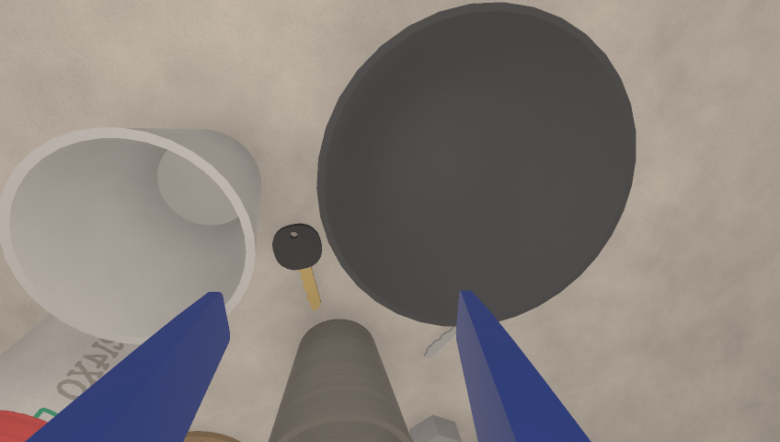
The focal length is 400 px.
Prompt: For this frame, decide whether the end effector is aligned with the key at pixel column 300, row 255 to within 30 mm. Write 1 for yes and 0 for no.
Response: 0

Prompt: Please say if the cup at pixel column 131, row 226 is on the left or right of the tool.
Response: Left!

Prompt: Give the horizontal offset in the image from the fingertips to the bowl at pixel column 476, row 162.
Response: 63 mm to the right, approximately.

